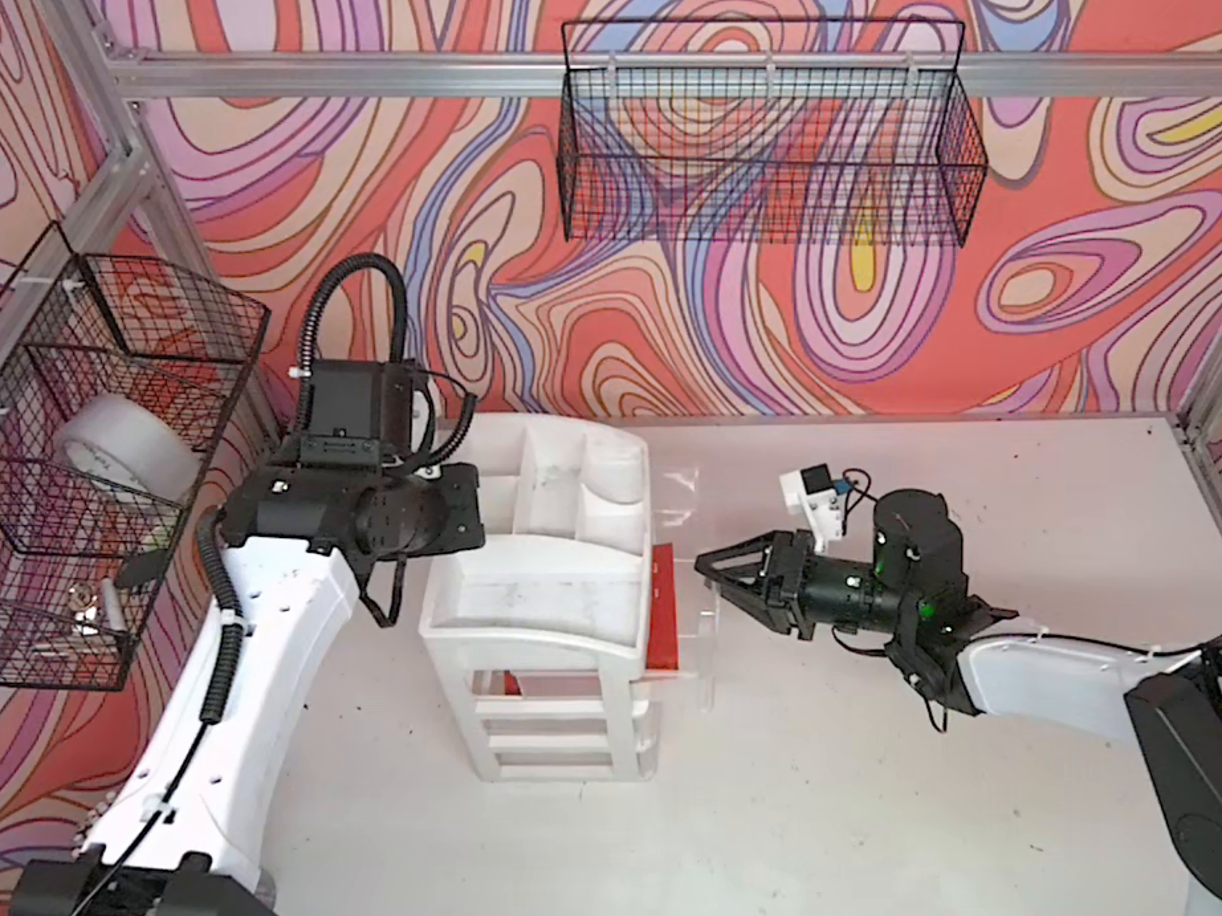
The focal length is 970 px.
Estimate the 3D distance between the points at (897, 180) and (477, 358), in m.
0.53
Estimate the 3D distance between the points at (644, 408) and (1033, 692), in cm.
71.6
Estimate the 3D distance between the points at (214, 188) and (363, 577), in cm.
65.8
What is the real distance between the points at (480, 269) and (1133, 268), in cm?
74.6
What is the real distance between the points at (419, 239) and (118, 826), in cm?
78.2
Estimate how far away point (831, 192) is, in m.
1.04
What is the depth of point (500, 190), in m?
1.03
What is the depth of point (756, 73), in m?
0.89
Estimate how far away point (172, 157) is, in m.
0.98
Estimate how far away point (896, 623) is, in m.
0.76
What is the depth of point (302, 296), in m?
1.12
